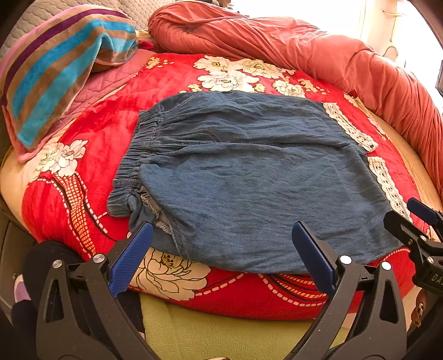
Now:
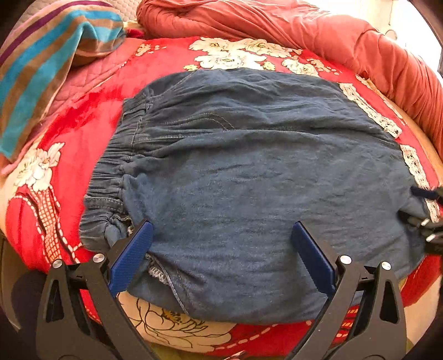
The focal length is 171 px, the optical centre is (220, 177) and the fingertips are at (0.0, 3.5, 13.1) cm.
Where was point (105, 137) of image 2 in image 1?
[125, 140]
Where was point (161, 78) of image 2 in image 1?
[170, 97]
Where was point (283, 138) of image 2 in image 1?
[255, 149]
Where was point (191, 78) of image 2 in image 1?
[193, 99]
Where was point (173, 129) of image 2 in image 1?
[178, 139]
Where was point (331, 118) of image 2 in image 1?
[299, 135]
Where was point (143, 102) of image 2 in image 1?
[156, 116]
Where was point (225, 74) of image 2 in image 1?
[221, 96]
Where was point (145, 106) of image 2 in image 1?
[157, 119]
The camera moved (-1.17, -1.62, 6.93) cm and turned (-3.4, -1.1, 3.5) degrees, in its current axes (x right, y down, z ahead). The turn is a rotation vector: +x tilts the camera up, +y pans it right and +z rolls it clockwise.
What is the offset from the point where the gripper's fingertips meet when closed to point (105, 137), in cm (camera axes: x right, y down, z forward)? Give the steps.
Same point in image 1: (125, 140)
Lens distortion: too large to triangulate
Estimated depth ≈ 17.5 cm
Right of the camera ≈ -14.4 cm
Down from the camera ≈ -5.0 cm
From the fingertips = (right, down, depth) - fingertips = (-14.4, -5.0, 17.5) - (0.0, 3.5, 13.1) = (-14.4, -8.5, 4.4) cm
Between the fingers? no
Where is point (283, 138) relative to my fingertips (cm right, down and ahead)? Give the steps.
Same point in image 1: (255, 149)
Lens distortion: too large to triangulate
Estimated depth ≈ 15.9 cm
Right of the camera ≈ 6.2 cm
Down from the camera ≈ -3.8 cm
From the fingertips = (right, down, depth) - fingertips = (6.2, -3.8, 15.9) - (0.0, 3.5, 13.1) = (6.2, -7.3, 2.8) cm
Between the fingers? no
